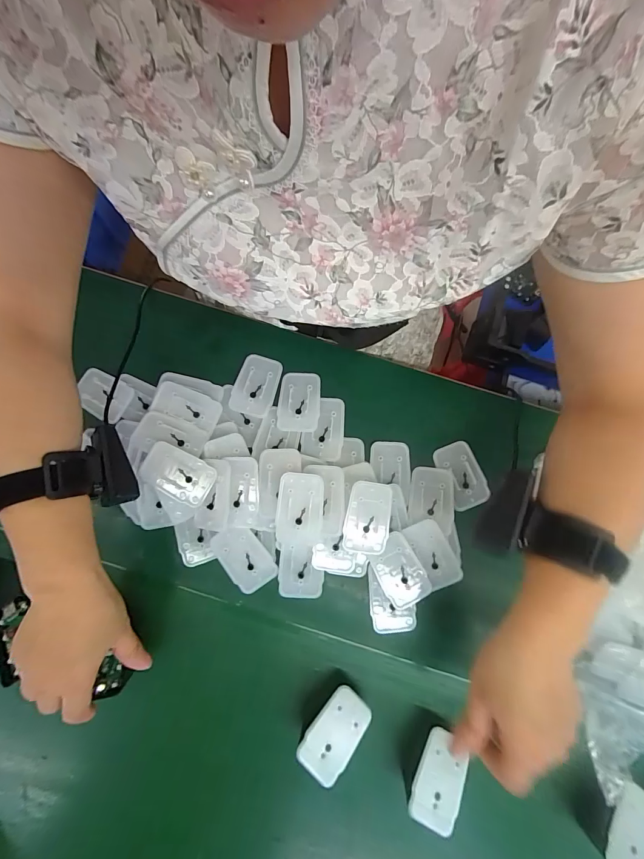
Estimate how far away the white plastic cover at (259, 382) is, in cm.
37.3
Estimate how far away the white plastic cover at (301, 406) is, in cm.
37.0
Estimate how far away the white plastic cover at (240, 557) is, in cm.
34.6
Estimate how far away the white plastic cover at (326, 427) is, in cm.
36.8
